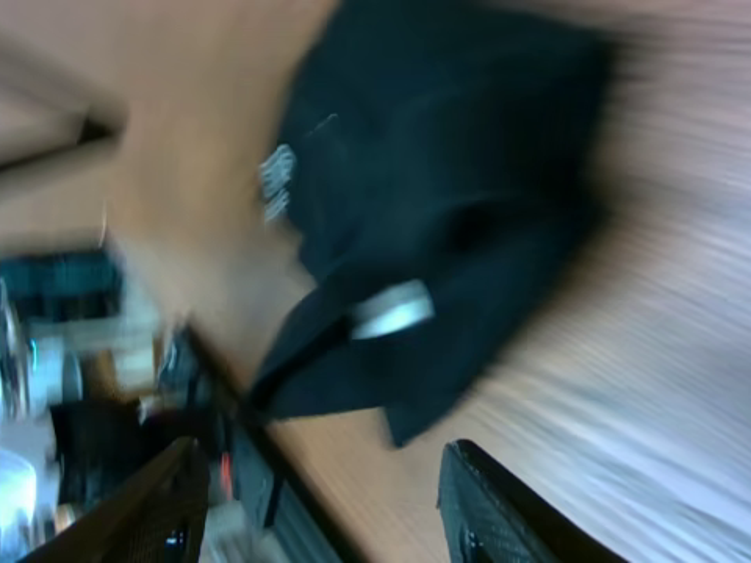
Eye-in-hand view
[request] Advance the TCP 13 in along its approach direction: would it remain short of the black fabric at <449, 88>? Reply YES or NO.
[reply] NO
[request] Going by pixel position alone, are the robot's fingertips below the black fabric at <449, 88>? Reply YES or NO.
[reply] YES
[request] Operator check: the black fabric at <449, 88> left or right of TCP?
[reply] Right!
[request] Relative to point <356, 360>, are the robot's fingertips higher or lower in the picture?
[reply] Lower
